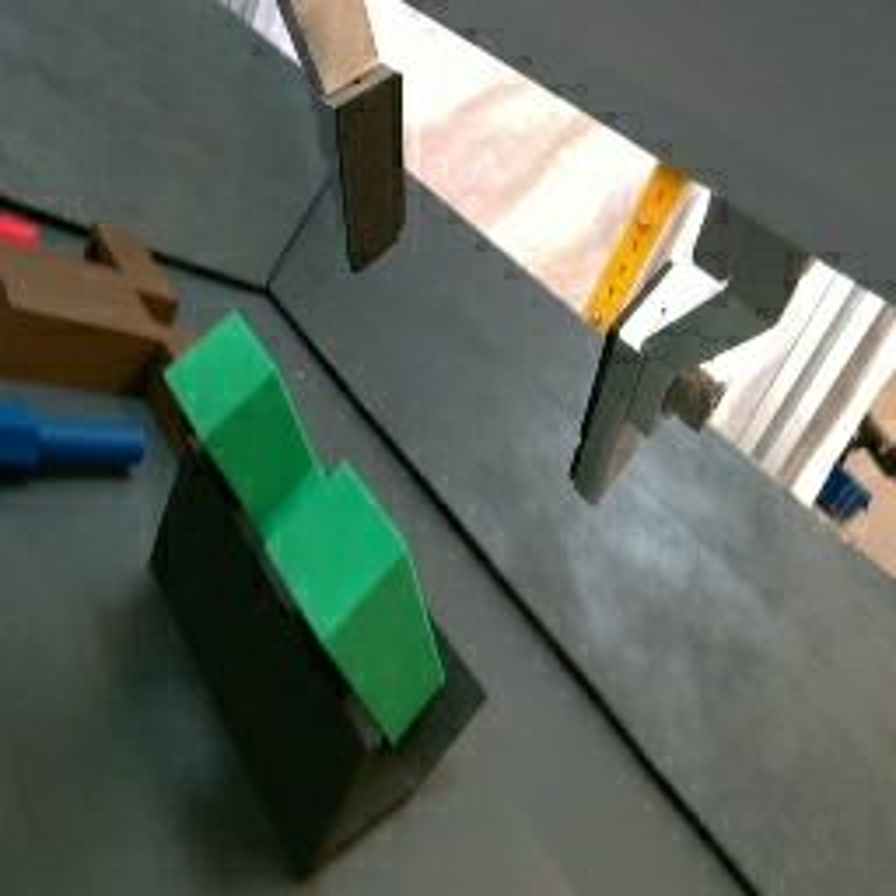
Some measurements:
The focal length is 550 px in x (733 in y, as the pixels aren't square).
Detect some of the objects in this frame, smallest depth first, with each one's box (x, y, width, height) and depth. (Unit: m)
green plastic block: [262, 466, 182, 276], 0.151 m
green plastic block: [164, 315, 158, 213], 0.184 m
blue plastic cylinder: [0, 402, 144, 70], 0.216 m
brown wooden block: [0, 245, 164, 147], 0.263 m
brown wooden block: [84, 224, 94, 102], 0.347 m
yellow metal bracket: [581, 161, 109, 171], 0.540 m

